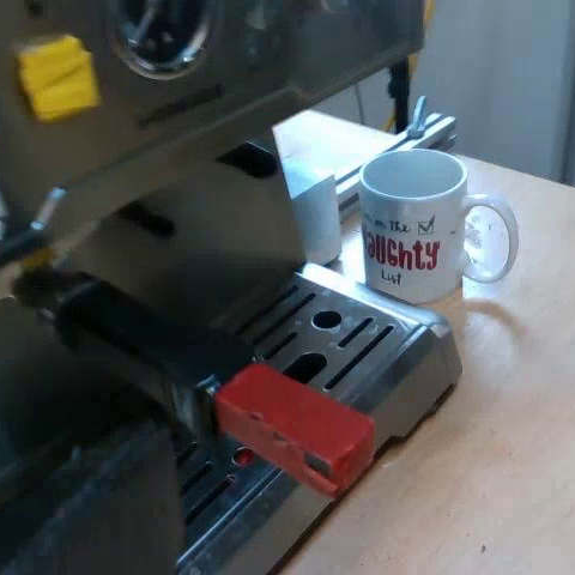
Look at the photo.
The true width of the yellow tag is 2 cm.
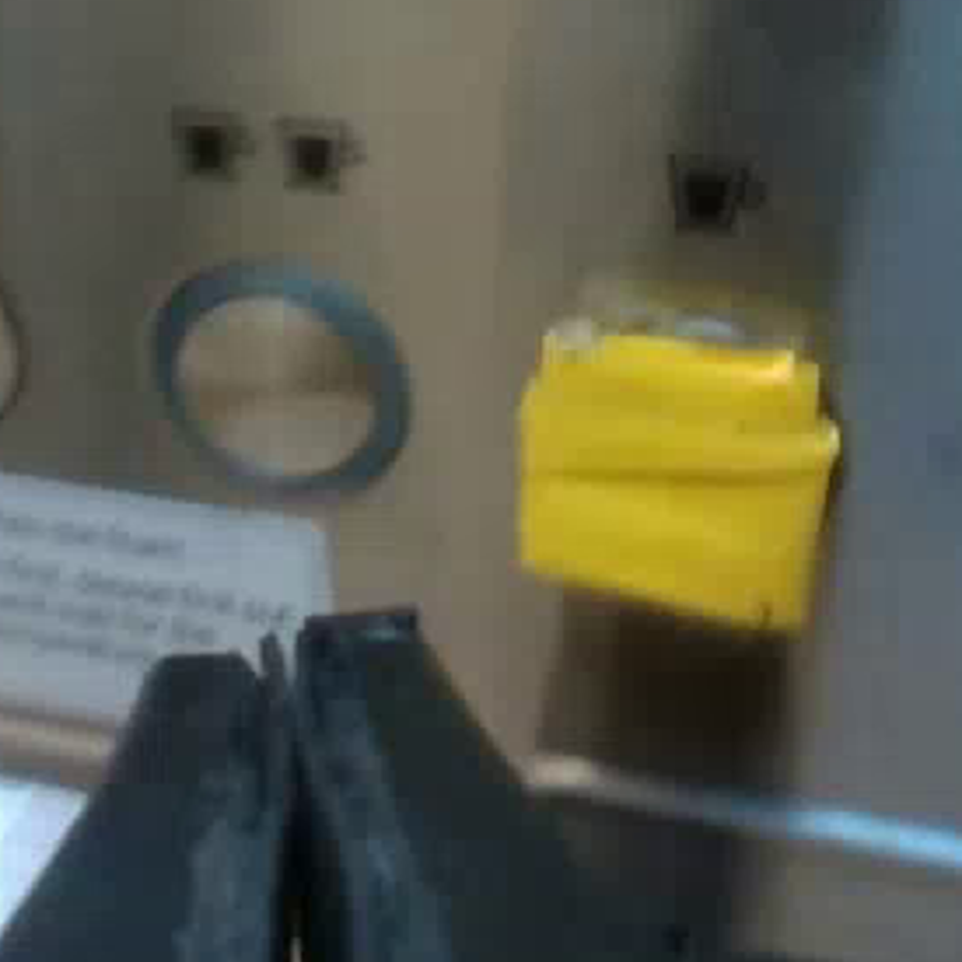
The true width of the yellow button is 2 cm.
